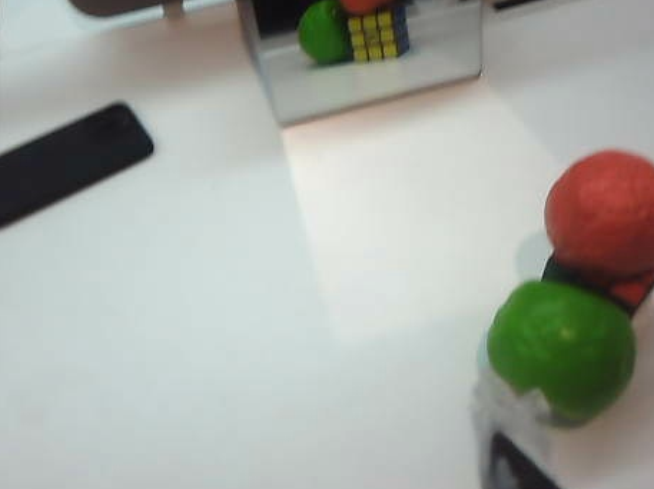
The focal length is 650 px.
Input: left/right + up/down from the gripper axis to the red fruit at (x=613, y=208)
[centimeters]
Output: right by 18.4 centimeters and down by 9.9 centimeters
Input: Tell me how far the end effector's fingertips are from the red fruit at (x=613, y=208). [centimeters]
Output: 31.9 centimeters
